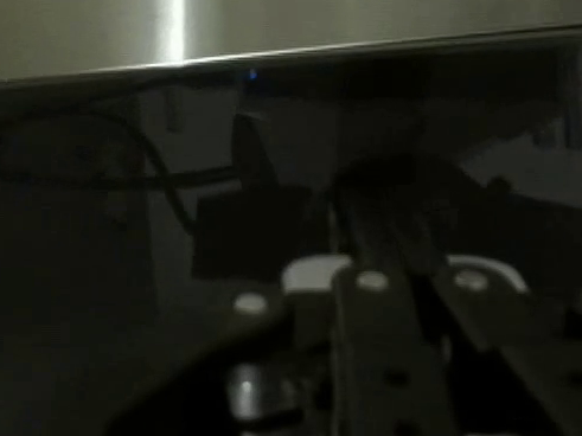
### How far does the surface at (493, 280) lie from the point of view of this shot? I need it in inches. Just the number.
5.2

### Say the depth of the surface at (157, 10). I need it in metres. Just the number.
0.392

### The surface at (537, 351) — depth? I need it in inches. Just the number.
4.2

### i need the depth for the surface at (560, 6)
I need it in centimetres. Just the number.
29.6

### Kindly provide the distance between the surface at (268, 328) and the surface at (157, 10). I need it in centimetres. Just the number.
30.1

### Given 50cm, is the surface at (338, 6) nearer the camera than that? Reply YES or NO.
YES.

